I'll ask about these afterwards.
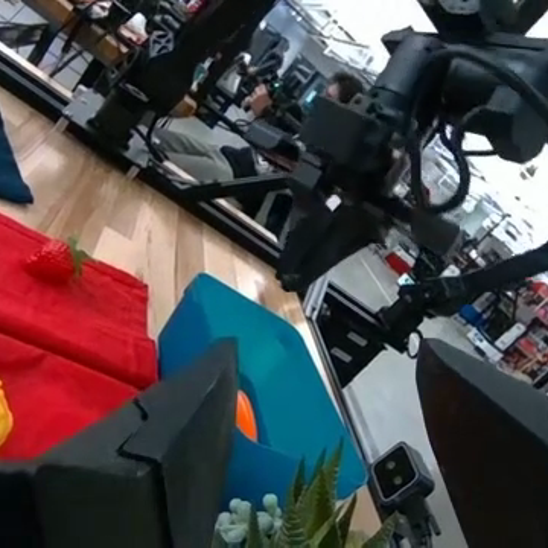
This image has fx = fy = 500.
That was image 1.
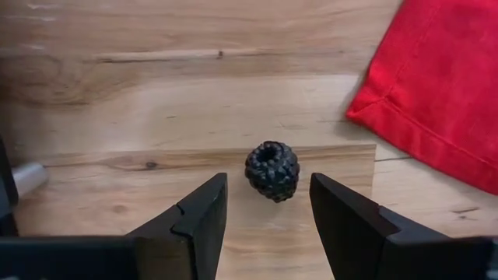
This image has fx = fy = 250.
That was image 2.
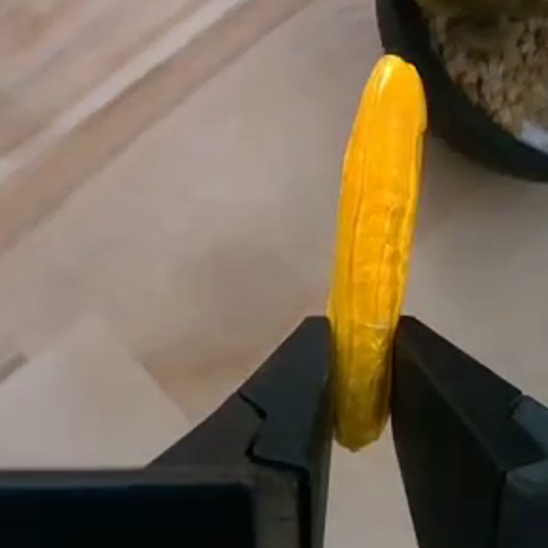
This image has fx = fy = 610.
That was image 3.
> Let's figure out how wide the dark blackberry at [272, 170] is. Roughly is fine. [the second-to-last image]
~24 millimeters.
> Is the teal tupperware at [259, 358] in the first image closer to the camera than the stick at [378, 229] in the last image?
No.
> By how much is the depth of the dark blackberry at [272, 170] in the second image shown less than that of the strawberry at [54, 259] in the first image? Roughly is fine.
282 millimeters.
